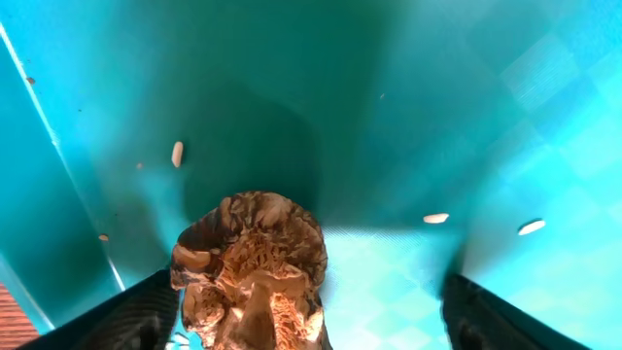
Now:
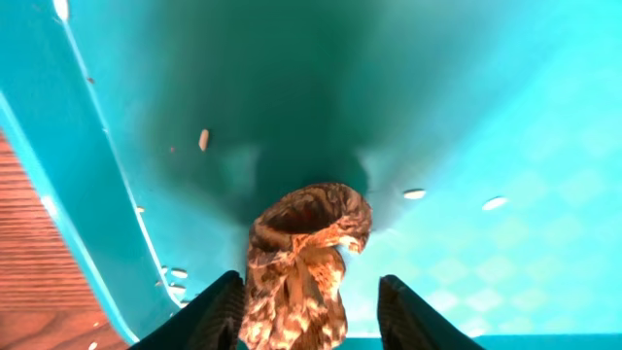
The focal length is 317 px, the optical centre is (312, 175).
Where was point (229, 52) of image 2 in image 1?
[206, 44]
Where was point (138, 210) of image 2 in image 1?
[102, 238]
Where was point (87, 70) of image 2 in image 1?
[26, 67]
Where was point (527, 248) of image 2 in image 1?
[565, 278]
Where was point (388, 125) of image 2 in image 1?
[404, 135]
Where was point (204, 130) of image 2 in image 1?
[178, 143]
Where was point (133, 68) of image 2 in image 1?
[85, 65]
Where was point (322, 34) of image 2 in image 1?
[322, 20]
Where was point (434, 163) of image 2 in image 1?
[460, 180]
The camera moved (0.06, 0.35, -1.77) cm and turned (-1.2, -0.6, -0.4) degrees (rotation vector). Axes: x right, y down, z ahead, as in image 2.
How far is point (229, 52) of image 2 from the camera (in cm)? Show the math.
Same point in image 1: (206, 44)
Lens distortion: small
Without the rotation = (206, 44) rotated by (1.2, 0.6, 0.4) degrees = (210, 36)
Disparity in x = 210 - 229 = -19 px
Pixels from centre = 210 - 312 = -102 px
Depth = (focal length * move right - pixels from centre * move ahead) / disparity = (317 * 0.06 - (-102) * (-1.77)) / (-19) = (19.02 - 180.54) / (-19) = -161.52 / (-19) = 8.5 cm
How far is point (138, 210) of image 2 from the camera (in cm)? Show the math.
Same point in image 1: (102, 238)
Lens distortion: small
Without the rotation = (102, 238) rotated by (1.2, 0.6, 0.4) degrees = (107, 229)
Disparity in x = 107 - 138 = -31 px
Pixels from centre = 107 - 312 = -205 px
Depth = (focal length * move right - pixels from centre * move ahead) / disparity = (317 * 0.06 - (-205) * (-1.77)) / (-31) = (19.02 - 362.85) / (-31) = -343.83 / (-31) = 11.1 cm
